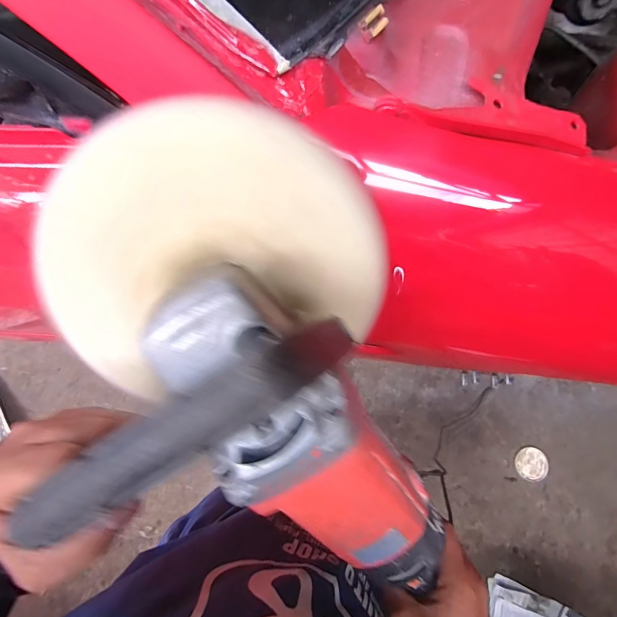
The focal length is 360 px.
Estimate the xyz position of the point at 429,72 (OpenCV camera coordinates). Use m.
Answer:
(0.101, -0.196, 0.303)

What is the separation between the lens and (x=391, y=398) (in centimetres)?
131.6

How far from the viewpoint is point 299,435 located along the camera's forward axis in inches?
7.33

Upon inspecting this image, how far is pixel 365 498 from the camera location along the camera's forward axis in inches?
8.67

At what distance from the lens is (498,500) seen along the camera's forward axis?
1.225 metres

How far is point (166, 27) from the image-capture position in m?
0.205

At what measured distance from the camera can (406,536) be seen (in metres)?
0.253

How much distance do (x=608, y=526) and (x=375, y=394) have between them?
85.1cm

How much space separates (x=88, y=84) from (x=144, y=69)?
0.153 ft

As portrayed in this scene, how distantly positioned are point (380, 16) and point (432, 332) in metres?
1.178

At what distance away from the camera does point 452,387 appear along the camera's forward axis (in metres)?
1.307

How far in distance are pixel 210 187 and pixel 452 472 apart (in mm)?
1319

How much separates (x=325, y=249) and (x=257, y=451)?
0.132 meters

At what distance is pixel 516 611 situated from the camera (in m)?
0.956

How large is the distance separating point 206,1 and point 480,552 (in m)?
1.507

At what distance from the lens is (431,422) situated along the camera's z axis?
1273 mm

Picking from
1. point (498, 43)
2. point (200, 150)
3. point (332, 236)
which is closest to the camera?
point (200, 150)

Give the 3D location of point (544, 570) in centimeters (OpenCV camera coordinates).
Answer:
(75.4, 84.0, 116.5)

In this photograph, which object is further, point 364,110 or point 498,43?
point 498,43

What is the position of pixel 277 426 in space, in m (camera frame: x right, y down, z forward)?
(-0.016, 0.063, 0.193)

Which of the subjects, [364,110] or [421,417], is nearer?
[364,110]

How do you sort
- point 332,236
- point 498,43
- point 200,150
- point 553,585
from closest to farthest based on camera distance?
1. point 200,150
2. point 332,236
3. point 498,43
4. point 553,585

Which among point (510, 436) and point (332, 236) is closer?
point (332, 236)
